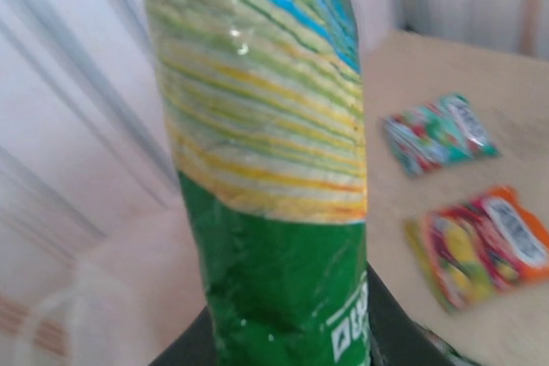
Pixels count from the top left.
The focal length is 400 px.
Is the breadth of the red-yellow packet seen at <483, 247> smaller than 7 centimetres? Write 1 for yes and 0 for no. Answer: 0
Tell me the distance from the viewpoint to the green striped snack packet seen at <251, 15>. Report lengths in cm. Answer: 6.4 centimetres
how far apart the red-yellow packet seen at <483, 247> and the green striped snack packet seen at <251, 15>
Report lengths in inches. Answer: 20.8 inches
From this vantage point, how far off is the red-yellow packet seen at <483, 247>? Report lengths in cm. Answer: 50.1 centimetres
